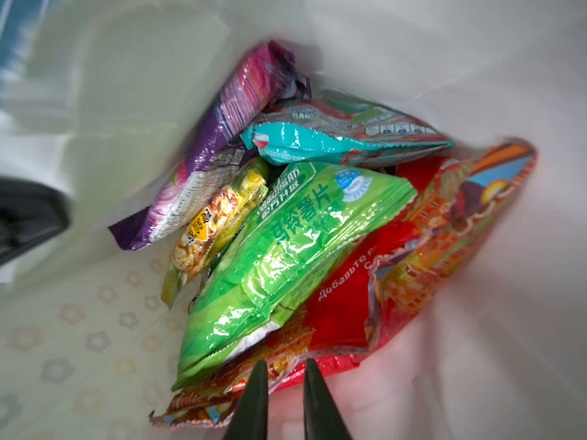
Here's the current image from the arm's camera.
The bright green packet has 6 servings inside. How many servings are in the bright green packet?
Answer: 6 servings
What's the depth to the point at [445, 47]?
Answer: 9.4 cm
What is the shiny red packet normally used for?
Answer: It is normally used to hold and protect the food inside.
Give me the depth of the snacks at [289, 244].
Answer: 12.5 cm
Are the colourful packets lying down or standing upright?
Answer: Lying down
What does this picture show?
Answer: Several colourful snack packets lie together on a pale surface, with dark gripper fingers visible at the edges of the photo.
